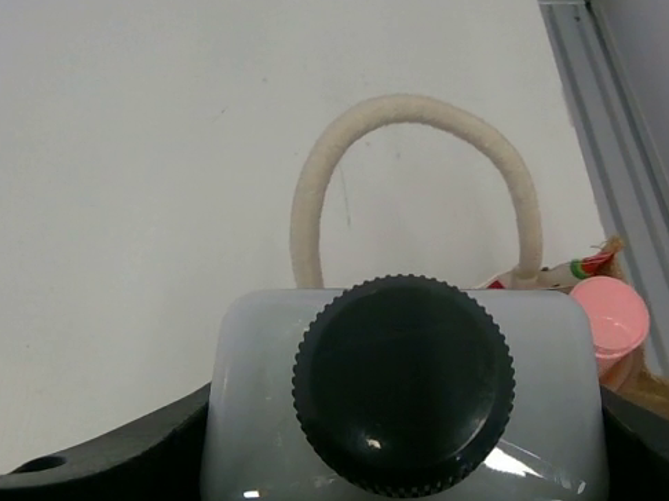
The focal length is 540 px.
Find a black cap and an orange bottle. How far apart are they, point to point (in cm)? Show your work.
Black cap: at (402, 379), depth: about 8.6 cm
Orange bottle: at (607, 315), depth: about 18.5 cm
Gap across the image: about 6.9 cm
Depth gap = 18.5 - 8.6 = 9.9 cm
Total distance = sqrt(gap across the image^2 + depth gap^2) = sqrt(6.9^2 + 9.9^2) = 12.1 cm
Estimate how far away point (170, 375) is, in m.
0.371
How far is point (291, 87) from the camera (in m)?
0.485
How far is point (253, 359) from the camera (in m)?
0.101
